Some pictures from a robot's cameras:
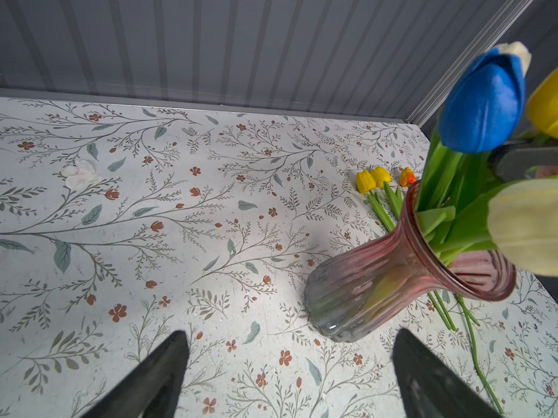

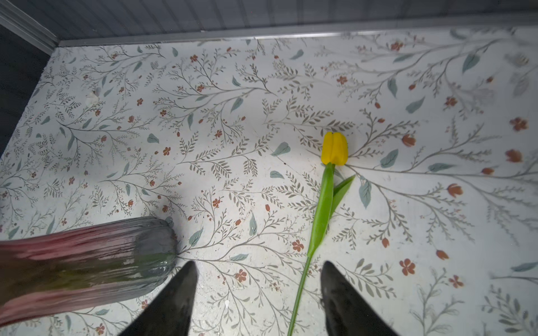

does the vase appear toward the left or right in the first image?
Right.

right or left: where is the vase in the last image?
Left.

